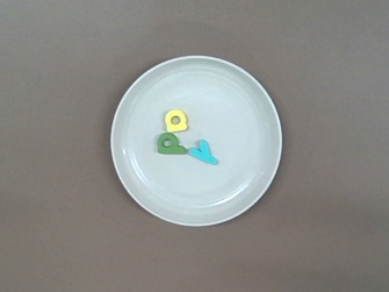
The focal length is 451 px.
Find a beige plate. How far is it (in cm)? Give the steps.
Pixel: (243, 185)
Opposite edges: (110, 141), (281, 141)
Apparent size = 281 - 110 = 171 px
Real size ≈ 19.9 cm
Depth = focal length * real size / apparent size = 451 * 19.9 / 171 = 52.5 cm
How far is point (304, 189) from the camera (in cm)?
55.6
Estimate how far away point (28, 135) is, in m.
0.554
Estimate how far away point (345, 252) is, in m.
0.578
